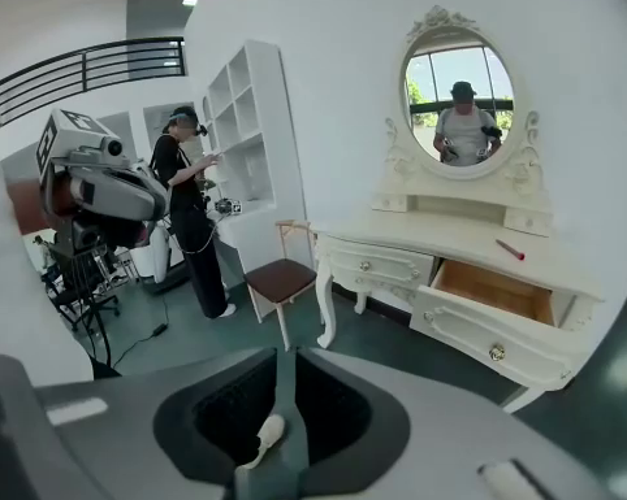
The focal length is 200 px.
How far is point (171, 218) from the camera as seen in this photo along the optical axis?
44.85 inches

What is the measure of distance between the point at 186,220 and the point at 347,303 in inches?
53.38

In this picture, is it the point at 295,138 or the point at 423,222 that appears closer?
the point at 423,222

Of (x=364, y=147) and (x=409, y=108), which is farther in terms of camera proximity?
(x=364, y=147)

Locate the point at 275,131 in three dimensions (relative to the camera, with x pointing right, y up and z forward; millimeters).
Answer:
(-249, 835, 1251)

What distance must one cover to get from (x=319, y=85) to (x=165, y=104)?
2.731 m

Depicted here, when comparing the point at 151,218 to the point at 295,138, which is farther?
the point at 295,138

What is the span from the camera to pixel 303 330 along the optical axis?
1.334 meters

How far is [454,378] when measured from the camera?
0.895m

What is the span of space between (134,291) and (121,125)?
247.0 cm

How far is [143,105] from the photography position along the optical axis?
187.4cm

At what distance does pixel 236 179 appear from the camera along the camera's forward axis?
1.808 meters

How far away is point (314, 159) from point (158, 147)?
3.520ft

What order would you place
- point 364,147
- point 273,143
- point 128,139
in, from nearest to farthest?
point 364,147
point 273,143
point 128,139

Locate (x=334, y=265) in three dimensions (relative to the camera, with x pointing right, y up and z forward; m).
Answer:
(0.088, -0.063, 0.802)

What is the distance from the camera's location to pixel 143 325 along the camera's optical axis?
139.7cm

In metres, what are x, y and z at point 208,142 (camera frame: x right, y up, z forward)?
(-1.083, 1.176, 1.778)

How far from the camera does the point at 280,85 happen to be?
1.205 m

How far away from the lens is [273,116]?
1219 millimetres

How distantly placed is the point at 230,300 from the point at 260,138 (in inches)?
56.33

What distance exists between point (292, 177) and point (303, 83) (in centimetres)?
67.2

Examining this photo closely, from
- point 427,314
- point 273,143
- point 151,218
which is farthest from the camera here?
point 273,143

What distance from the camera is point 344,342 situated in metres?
1.225
